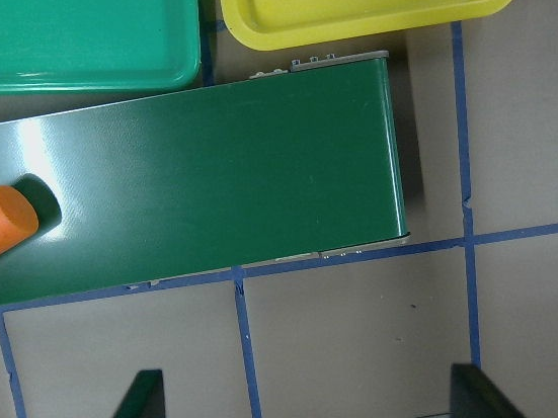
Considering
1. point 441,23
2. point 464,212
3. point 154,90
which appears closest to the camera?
point 154,90

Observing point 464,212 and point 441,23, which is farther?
point 464,212

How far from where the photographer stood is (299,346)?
0.49 m

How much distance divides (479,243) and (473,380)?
381 millimetres

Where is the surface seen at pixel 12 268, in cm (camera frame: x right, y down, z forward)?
(-22.4, 5.0, 39.2)

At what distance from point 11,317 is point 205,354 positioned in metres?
0.20

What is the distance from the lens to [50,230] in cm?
38.8

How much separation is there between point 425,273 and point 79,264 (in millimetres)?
332

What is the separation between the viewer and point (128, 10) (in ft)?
1.39

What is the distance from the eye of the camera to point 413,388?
508mm

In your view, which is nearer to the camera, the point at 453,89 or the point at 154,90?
the point at 154,90

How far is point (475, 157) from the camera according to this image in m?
0.47

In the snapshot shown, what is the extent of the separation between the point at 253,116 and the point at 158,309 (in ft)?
0.74

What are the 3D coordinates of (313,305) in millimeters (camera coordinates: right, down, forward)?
(35, 99, 485)

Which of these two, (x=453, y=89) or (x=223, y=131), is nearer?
(x=223, y=131)

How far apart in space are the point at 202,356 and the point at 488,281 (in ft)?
1.01

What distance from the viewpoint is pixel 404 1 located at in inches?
17.26

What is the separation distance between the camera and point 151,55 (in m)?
0.43

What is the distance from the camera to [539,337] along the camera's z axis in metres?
0.51

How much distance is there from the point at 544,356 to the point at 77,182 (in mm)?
501

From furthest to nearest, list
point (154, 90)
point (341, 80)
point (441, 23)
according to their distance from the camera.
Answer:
1. point (441, 23)
2. point (154, 90)
3. point (341, 80)

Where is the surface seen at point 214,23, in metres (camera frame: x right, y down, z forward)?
(-0.060, -0.171, 0.434)

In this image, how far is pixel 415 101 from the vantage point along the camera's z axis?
45.5 centimetres
